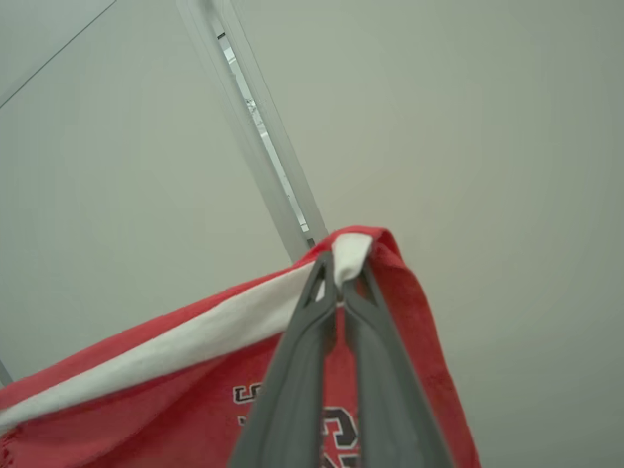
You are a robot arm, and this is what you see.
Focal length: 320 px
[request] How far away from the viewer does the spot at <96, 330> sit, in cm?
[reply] 73.3 centimetres
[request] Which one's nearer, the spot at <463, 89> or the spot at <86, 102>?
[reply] The spot at <463, 89>
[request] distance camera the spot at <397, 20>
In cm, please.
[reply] 43.8 centimetres
